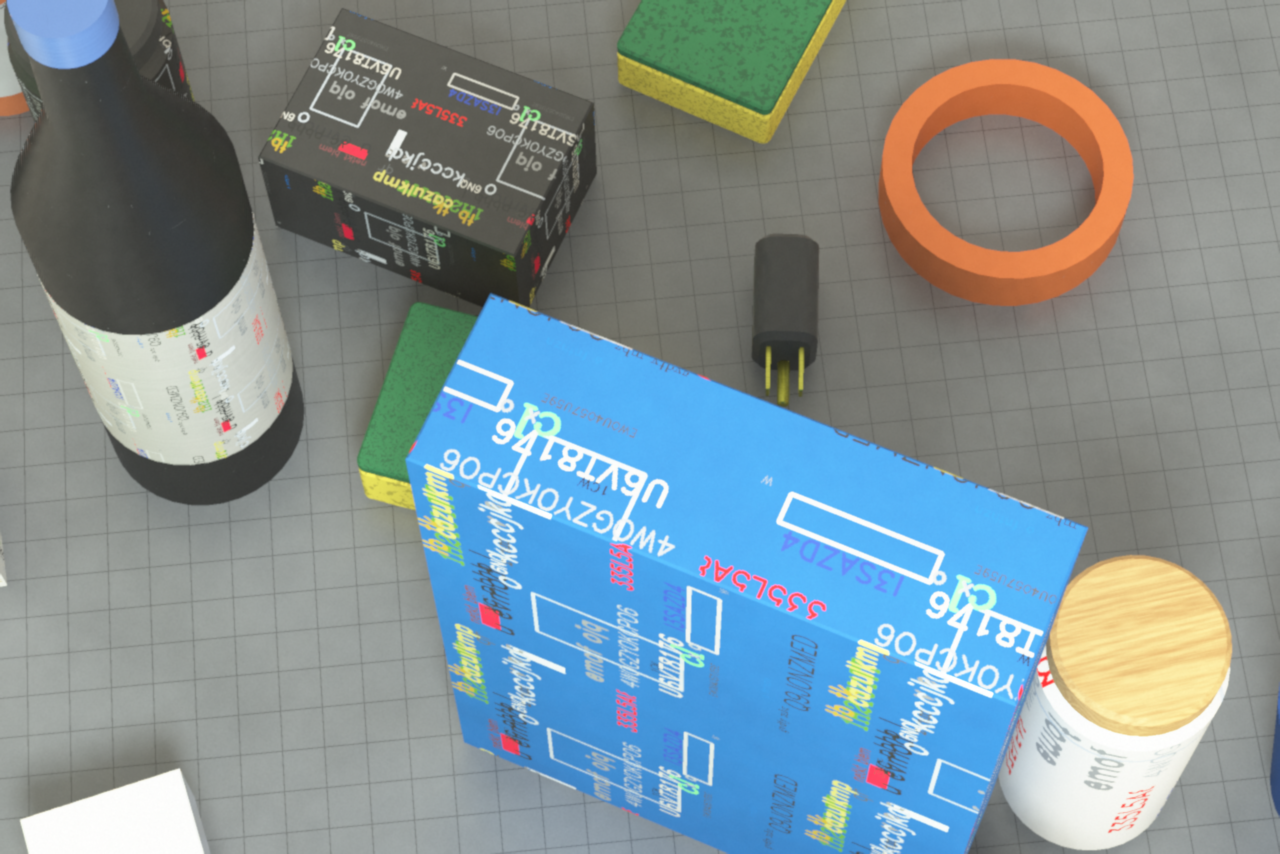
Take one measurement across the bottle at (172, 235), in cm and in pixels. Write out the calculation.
Real size ≈ 7.4 cm
Edges: (37, 273), (252, 213)
Apparent size = √((252 − 37)² + (273 − 213)²) = 223 px
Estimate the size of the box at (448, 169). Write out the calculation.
Real size ≈ 12.1 cm
Edges: (286, 106), (573, 218)
Apparent size = √((573 − 286)² + (218 − 106)²) = 308 px
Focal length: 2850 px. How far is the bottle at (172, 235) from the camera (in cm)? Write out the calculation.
Depth = focal length × real size / apparent size = 2850 × 7.4 / 223 = 94.6 cm
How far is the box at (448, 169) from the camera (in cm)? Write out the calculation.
Depth = focal length × real size / apparent size = 2850 × 12.1 / 308 = 112.0 cm
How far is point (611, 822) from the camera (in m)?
1.044
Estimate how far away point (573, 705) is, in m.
0.958
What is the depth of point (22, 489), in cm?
110.0
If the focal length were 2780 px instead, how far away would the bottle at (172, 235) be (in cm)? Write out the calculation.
Depth = focal length × real size / apparent size = 2780 × 7.4 / 223 = 92.3 cm
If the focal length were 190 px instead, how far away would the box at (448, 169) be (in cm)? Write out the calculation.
Depth = focal length × real size / apparent size = 190 × 12.1 / 308 = 7.5 cm
